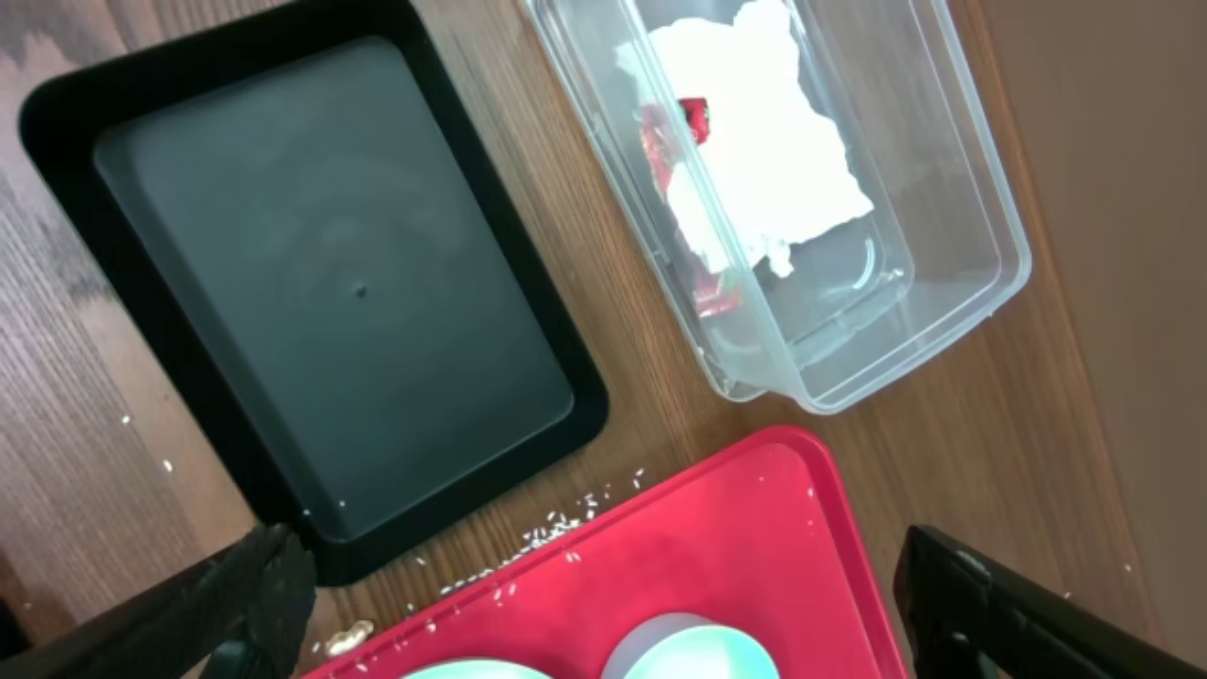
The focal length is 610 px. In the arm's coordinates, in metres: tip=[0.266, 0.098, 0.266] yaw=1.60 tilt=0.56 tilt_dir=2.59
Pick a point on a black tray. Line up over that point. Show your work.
Black tray: pixel (261, 161)
Where the gripper would land: (449, 399)
Gap right in the image ≈ -0.101 m
Gap up in the image ≈ 0.131 m
Image right, in the arm's axes = (cos(yaw), sin(yaw)) = (cos(1.60), sin(1.60)) = (-0.029, 1.000)
Image up, in the arm's axes = (-sin(yaw), cos(yaw)) = (-1.000, -0.029)
Move = gap right × image right + gap up × image up = -0.101 × (-0.029, 1.000) + 0.131 × (-1.000, -0.029) = (-0.128, -0.105) m
Target = tip + move = (0.266, 0.098) + (-0.128, -0.105) = (0.138, -0.007) m
Distance to move = √((-0.128)² + (-0.105)²) = 0.166 m
Lined up before moving (within 0.02 m)? 0.166 ≥ 0.02, so no
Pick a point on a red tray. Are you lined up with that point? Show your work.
Red tray: pixel (730, 547)
Where the gripper would land: (449, 399)
Gap right in the image ≈ 0.189 m
Gap up in the image ≈ -0.107 m
Image right, in the arm's axes = (cos(yaw), sin(yaw)) = (cos(1.60), sin(1.60)) = (-0.029, 1.000)
Image up, in the arm's axes = (-sin(yaw), cos(yaw)) = (-1.000, -0.029)
Move = gap right × image right + gap up × image up = 0.189 × (-0.029, 1.000) + (-0.107) × (-1.000, -0.029) = (0.102, 0.192) m
Target = tip + move = (0.266, 0.098) + (0.102, 0.192) = (0.368, 0.290) m
Distance to move = √(0.102² + 0.192²) = 0.217 m
Lined up (within 0.02 m)? 0.217 ≥ 0.02, so no
